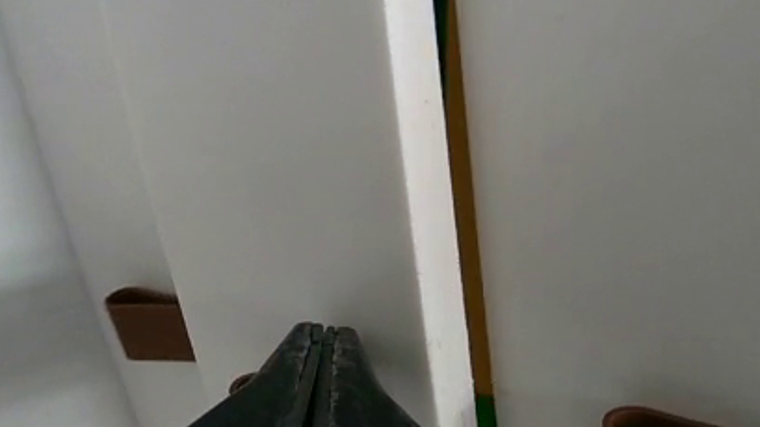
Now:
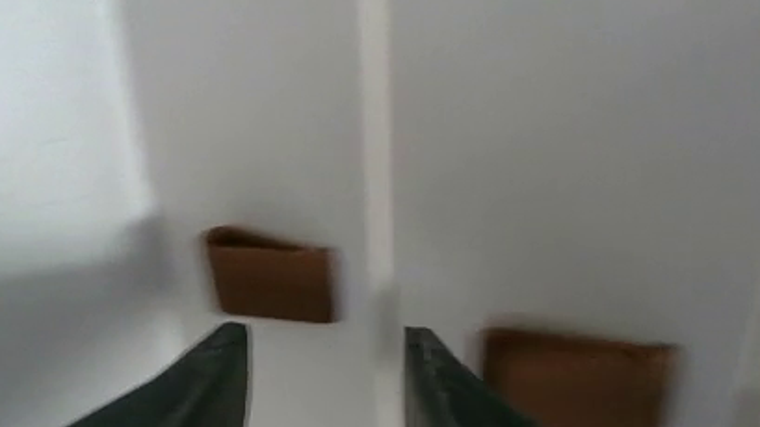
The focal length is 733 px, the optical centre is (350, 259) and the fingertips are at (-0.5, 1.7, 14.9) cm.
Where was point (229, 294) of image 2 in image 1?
[129, 343]
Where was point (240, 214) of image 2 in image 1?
[136, 279]
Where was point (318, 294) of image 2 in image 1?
[184, 337]
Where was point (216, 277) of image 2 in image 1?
[118, 330]
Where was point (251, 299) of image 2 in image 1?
[145, 346]
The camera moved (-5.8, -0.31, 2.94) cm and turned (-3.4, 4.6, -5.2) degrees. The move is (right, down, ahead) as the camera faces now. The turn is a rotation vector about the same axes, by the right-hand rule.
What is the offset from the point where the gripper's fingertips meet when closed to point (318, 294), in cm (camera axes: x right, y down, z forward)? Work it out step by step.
In image 1: (184, 337)
Lens distortion: small
With the camera's turn undone = (184, 337) rotated by (3.4, -4.6, 5.2) degrees = (117, 276)
Disparity in x = 117 - 318 = -201 px
Pixels from centre = 117 - 350 = -233 px
Depth = (focal length · move right - pixels from centre · move ahead) / disparity = (733 · (-5.8) - (-233) · 2.94) / (-201) = (-4251.4 - (-685.02)) / (-201) = -3566.38 / (-201) = 17.7 cm
Right of the camera = (x - centre x) · depth / focal length = (318 - 350) · 17.7 / 733 = -0.8 cm
Down from the camera = (y - centre y) · depth / focal length = (294 - 259) · 17.7 / 733 = 0.8 cm
From the fingertips = (right, down, depth) - fingertips = (-0.8, 0.8, 17.7) - (-0.5, 1.7, 14.9) = (-0.3, -0.9, 2.8) cm
Is that point where the fingertips would close? no
